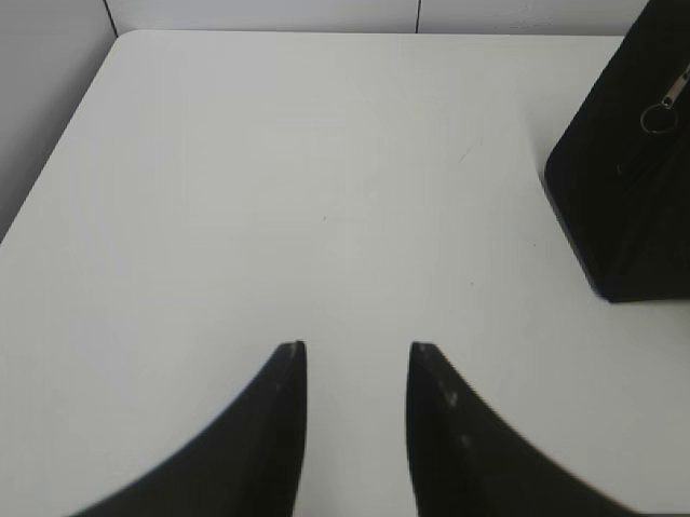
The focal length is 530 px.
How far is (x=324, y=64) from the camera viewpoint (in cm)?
59.0

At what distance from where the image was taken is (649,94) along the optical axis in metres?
0.326

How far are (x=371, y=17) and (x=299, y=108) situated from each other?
186 millimetres

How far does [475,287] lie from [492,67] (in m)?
0.316

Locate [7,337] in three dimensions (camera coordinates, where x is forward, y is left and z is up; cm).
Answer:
(36.0, 22.5, -5.2)

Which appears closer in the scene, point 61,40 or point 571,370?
point 571,370

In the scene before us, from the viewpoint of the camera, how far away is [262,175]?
0.468 metres

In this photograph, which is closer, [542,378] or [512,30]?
[542,378]

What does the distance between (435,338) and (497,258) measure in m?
0.091

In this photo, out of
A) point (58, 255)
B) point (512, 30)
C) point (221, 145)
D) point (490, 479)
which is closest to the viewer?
point (490, 479)

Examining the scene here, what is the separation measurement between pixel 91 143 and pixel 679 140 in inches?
18.49

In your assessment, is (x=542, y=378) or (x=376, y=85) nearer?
(x=542, y=378)

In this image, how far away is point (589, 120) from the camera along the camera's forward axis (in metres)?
0.387

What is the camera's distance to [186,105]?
53.7cm

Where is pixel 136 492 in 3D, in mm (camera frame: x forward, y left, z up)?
(67, 25, -29)

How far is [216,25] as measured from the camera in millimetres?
638

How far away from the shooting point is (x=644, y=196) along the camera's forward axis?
1.097ft

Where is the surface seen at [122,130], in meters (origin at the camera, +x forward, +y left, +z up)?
(0.508, 0.213, 0.123)

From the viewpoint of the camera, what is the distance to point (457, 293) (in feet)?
1.269

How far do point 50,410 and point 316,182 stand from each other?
259 mm

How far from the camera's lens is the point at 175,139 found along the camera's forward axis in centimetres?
49.9

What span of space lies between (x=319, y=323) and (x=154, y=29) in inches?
18.56

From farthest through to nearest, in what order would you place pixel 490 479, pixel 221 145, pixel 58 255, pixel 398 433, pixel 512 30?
pixel 512 30 → pixel 221 145 → pixel 58 255 → pixel 398 433 → pixel 490 479
